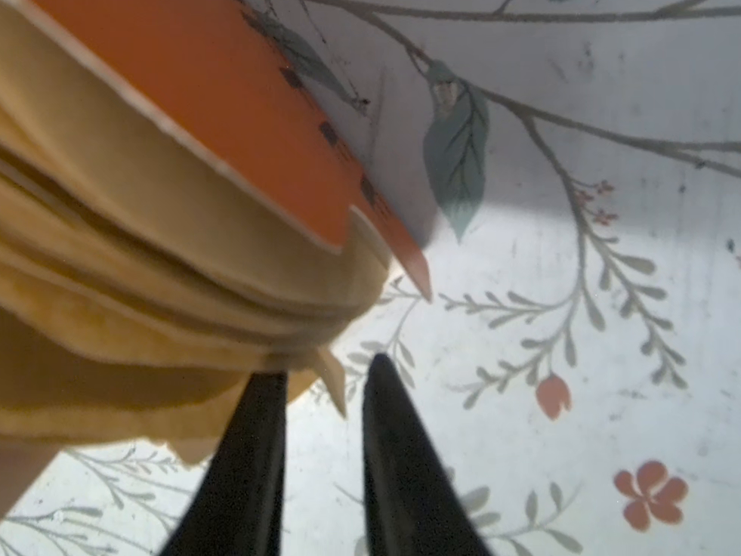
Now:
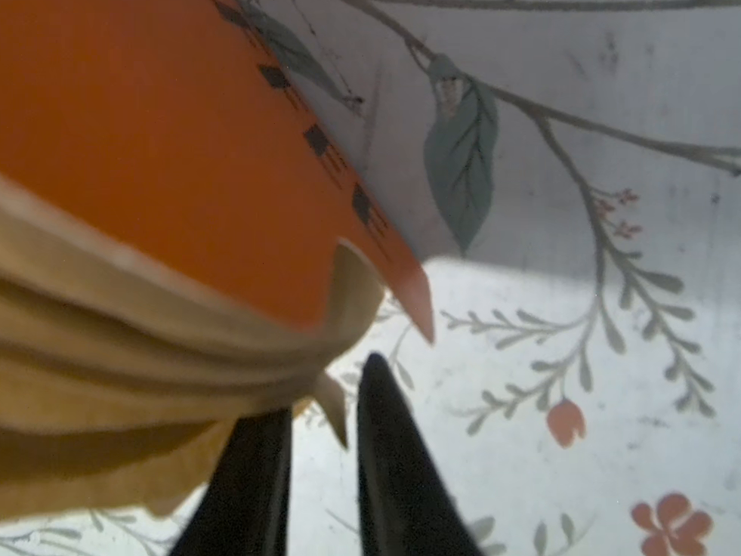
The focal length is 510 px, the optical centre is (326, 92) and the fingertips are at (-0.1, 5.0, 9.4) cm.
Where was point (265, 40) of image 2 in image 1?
[282, 47]
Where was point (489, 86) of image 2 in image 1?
[480, 89]
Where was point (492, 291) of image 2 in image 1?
[485, 274]
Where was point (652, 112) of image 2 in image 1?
[624, 111]
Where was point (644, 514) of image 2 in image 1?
[626, 481]
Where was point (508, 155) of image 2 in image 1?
[498, 151]
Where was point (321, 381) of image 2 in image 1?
[328, 353]
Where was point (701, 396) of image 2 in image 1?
[674, 370]
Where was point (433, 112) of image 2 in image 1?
[431, 112]
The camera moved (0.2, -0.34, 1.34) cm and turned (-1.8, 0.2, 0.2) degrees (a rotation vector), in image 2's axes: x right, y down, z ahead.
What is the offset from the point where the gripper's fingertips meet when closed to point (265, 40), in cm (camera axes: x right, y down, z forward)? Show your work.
In image 1: (282, 47)
Lens distortion: small
Corrected for the turn = (282, 47) rotated by (1.8, -0.2, -0.2) degrees = (280, 31)
Disparity in x = 280 − 265 = 15 px
Pixels from centre = 280 − 326 = -46 px
Depth = (focal length × move right − pixels from centre × move ahead) ÷ disparity = (510 × 0.2 − (-46) × 1.34) ÷ 15 = (102 − (-61.64)) ÷ 15 = 163.64 ÷ 15 = 10.9 cm
Right of the camera = (x − centre x) × depth ÷ focal length = (265 − 326) × 10.9 ÷ 510 = -1.3 cm
Down from the camera = (y − centre y) × depth ÷ focal length = (40 − 92) × 10.9 ÷ 510 = -1.1 cm
Offset = (right, down, depth) − fingertips = (-1.3, -1.1, 10.9) − (-0.1, 5.0, 9.4) = (-1.2, -6.1, 1.5) cm
Would closing now pinch that exact spot? no
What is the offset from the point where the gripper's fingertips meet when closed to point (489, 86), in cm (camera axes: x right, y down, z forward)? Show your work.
In image 1: (480, 89)
Lens distortion: small
Corrected for the turn = (480, 89) rotated by (1.8, -0.2, -0.2) degrees = (478, 72)
Disparity in y = 72 − 86 = -14 px
Pixels from centre = 72 − 92 = -20 px
Depth = (focal length × move down − pixels from centre × move ahead) ÷ disparity = (510 × (-0.34) − (-20) × 1.34) ÷ (-14) = (-173.4 − (-26.8)) ÷ (-14) = -146.6 ÷ (-14) = 10.5 cm
Right of the camera = (x − centre x) × depth ÷ focal length = (489 − 326) × 10.5 ÷ 510 = 3.4 cm
Down from the camera = (y − centre y) × depth ÷ focal length = (86 − 92) × 10.5 ÷ 510 = -0.1 cm
Offset = (right, down, depth) − fingertips = (3.4, -0.1, 10.5) − (-0.1, 5.0, 9.4) = (3.5, -5.1, 1.1) cm
Would closing now pinch that exact spot? no
